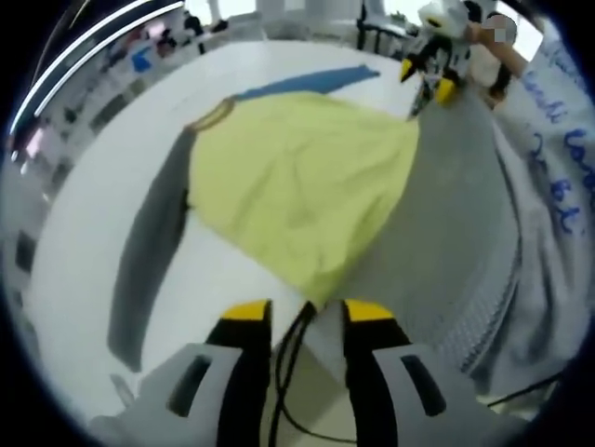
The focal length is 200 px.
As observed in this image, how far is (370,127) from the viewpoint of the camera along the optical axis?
0.321m

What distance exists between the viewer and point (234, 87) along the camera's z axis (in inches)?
17.27

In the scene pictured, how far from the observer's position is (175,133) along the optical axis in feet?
1.167

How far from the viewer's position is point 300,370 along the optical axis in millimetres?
162

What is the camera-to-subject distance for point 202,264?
219 mm

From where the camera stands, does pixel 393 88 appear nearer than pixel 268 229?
No

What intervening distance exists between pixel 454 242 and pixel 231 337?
277 mm

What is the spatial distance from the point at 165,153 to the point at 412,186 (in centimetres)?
46.6

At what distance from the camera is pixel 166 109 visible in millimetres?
432

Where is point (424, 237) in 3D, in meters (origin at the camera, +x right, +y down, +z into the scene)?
(0.155, 0.025, 0.222)

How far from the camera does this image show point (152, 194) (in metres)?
0.273

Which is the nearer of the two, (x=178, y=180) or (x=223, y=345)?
(x=223, y=345)

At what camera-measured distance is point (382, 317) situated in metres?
0.083

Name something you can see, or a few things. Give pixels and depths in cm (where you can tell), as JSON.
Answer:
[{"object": "white table", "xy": [84, 205]}, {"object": "grey perforated mat", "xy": [446, 214], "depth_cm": 23.3}, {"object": "black cable", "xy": [288, 372]}]

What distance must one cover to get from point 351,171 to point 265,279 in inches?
7.28

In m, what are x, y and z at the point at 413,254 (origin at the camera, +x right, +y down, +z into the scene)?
(0.133, 0.044, 0.214)

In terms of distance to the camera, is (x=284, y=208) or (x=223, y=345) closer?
(x=223, y=345)

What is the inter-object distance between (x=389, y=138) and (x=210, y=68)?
774 mm
